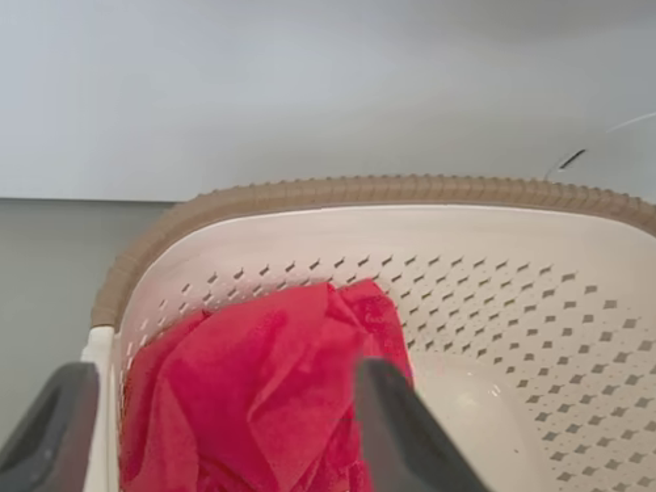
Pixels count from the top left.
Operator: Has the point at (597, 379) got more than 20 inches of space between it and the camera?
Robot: no
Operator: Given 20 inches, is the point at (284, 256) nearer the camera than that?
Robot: yes
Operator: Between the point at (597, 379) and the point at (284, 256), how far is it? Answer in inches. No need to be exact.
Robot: About 8 inches, straight-line.
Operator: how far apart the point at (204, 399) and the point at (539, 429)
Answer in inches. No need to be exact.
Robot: It's about 9 inches.
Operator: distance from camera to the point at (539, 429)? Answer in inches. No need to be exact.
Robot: Its depth is about 16 inches.
